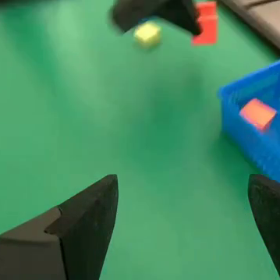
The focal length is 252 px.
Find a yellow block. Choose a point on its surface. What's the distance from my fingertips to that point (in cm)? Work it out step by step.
Where the fingertips would meet: pixel (182, 183), depth ≈ 10.9 cm
Yellow block: pixel (147, 34), depth ≈ 38.6 cm
Forward = object depth - fingertip depth = 38.6 - 10.9 = 27.7 cm
Right of the fingertips ≈ -2.8 cm
Down from the fingertips ≈ -18.2 cm
Distance = √(forward² + right² + down²) = √(27.7² + (-2.8)² + (-18.2)²) = 33.3 cm
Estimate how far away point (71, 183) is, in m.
0.27
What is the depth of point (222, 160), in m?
0.28
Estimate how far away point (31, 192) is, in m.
0.26
